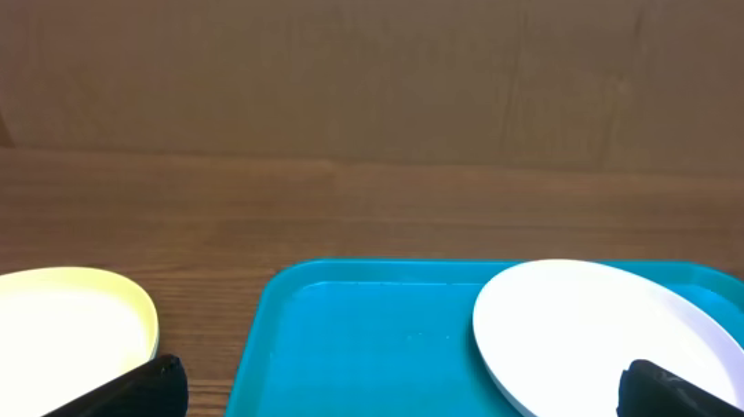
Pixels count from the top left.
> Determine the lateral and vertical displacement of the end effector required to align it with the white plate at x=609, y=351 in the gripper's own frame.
Go 5.9 inches right and 6.1 inches down.
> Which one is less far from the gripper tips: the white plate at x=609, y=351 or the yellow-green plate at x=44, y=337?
The nearer one: the white plate.
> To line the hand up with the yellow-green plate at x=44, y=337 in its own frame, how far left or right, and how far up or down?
Shift 9.7 inches left and 5.2 inches down.
